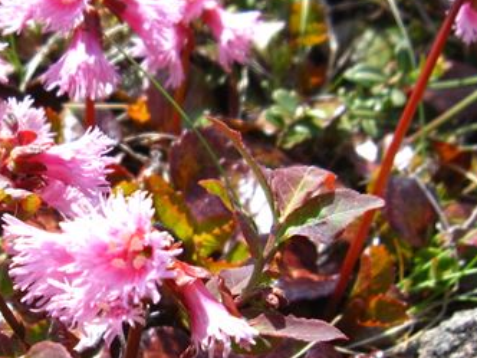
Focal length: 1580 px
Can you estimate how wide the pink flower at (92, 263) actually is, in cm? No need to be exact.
2 cm
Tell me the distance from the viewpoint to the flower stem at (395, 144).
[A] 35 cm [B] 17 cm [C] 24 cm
C
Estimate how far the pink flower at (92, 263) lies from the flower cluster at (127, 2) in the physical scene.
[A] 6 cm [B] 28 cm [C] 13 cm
A
